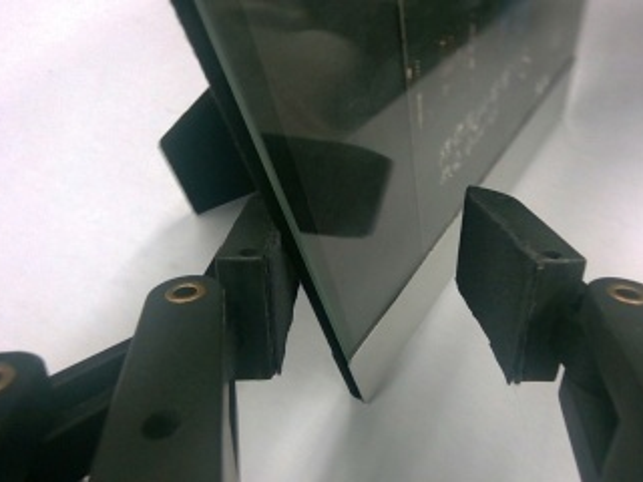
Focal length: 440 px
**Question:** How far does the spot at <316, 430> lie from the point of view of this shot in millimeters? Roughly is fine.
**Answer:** The camera is 129 mm from the spot at <316, 430>.

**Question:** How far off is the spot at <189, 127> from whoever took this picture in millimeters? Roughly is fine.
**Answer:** 160 mm from the camera.

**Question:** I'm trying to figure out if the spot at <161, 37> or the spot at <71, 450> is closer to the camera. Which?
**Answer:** Should be the spot at <71, 450>.

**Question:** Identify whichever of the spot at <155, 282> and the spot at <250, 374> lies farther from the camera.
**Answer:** The more distant is the spot at <155, 282>.

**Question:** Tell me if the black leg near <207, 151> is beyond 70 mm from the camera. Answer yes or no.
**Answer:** Yes.

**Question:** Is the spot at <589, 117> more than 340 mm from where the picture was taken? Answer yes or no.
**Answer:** No.

